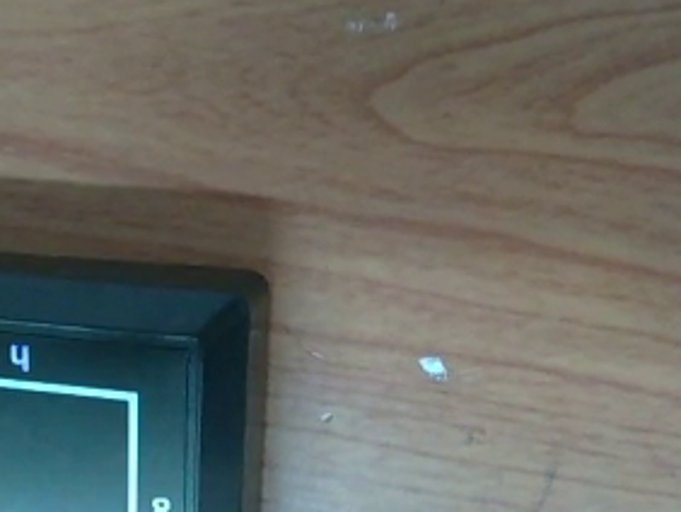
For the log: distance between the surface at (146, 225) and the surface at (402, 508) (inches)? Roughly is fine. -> Close to 2 in.
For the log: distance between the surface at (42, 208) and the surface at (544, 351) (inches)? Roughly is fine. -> Close to 3 in.
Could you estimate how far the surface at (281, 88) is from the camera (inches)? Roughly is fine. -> 5 in.
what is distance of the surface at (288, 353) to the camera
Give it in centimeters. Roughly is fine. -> Its depth is about 14 cm.
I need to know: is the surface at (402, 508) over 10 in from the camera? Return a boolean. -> false
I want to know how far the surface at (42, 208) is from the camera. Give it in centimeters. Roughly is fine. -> Approximately 14 cm.
